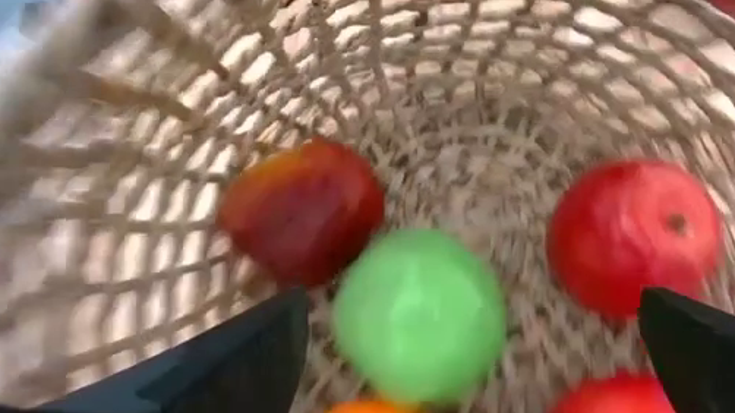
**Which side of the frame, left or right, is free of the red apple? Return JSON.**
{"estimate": "left"}

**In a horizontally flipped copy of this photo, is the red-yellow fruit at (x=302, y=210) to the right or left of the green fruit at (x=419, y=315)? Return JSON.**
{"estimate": "right"}

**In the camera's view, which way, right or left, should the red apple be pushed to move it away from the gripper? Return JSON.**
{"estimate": "right"}

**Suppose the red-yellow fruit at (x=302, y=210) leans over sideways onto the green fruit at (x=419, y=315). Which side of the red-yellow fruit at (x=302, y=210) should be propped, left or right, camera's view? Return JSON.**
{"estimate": "right"}

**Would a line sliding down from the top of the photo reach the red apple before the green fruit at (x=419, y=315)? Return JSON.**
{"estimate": "yes"}

